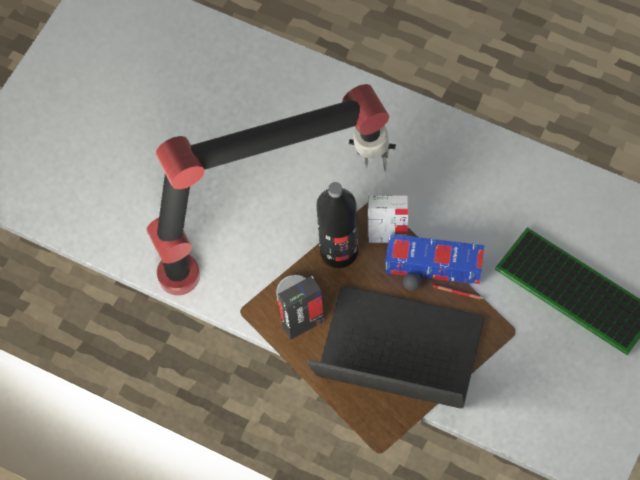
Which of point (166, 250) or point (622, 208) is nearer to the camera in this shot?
point (166, 250)

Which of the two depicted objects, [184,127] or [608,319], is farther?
[184,127]

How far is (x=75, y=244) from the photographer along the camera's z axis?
392.2 cm

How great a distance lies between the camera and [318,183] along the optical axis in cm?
397.0

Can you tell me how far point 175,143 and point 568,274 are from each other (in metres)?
0.990

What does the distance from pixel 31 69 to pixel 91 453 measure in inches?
38.95

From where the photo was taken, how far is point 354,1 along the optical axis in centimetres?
502.2

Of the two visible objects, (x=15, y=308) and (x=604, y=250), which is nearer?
(x=604, y=250)

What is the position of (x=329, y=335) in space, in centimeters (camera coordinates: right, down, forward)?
(2.1, 21.5, 378.1)

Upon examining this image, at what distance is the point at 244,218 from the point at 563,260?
2.448 feet

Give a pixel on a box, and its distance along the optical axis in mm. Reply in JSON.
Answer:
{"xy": [434, 258], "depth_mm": 3796}

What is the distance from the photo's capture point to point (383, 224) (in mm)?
3808

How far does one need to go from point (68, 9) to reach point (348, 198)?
1.020 metres

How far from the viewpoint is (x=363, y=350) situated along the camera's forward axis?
376.0 cm

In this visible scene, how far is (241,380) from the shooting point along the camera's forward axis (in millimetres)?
4498

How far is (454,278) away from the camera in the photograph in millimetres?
3827

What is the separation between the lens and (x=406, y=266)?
3808 mm

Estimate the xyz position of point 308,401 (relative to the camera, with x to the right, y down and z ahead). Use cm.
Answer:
(-3.1, 42.9, 446.4)
